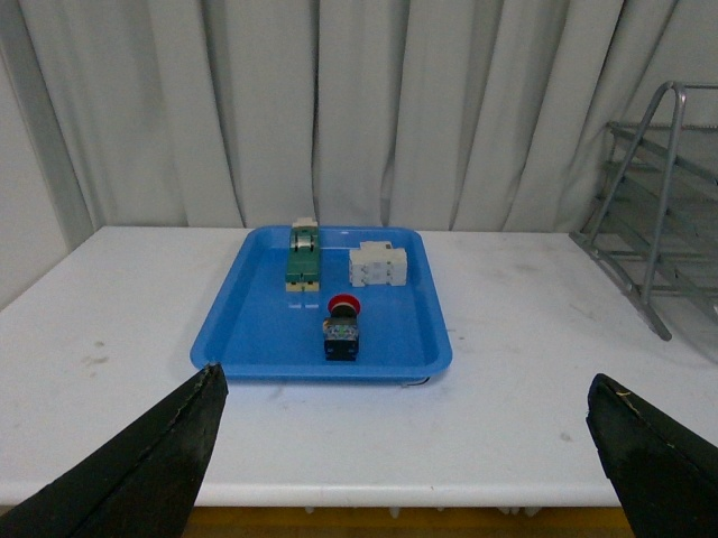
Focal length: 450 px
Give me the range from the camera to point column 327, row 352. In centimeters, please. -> 48 centimeters.
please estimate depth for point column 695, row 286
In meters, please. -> 0.53 meters.
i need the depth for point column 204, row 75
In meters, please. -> 0.62 meters.
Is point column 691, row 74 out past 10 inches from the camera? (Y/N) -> Y.
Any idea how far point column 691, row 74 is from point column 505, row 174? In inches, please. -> 11 inches.
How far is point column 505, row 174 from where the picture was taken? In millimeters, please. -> 709 millimeters.
